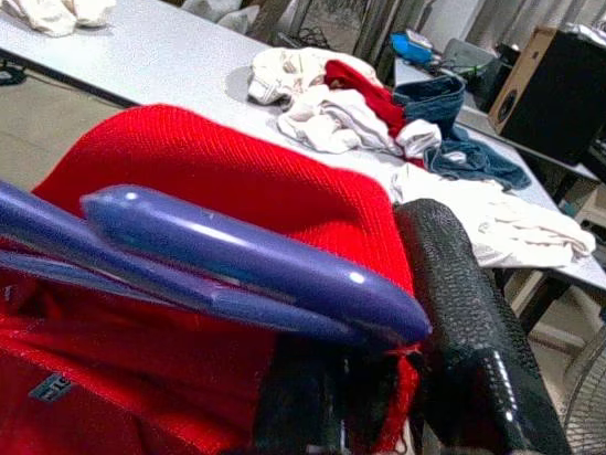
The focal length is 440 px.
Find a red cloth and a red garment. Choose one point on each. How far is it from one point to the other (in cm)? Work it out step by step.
Red cloth: pixel (168, 378), depth ≈ 8.0 cm
Red garment: pixel (342, 76), depth ≈ 84.1 cm
Gap in the image plane ≈ 24.3 cm
Depth gap = 84.1 - 8.0 = 76.1 cm
Distance = √(gap in the image plane² + depth gap²) = √(24.3² + 76.1²) = 79.9 cm
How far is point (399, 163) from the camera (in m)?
0.841
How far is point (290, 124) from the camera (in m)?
0.766
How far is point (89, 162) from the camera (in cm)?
8.3
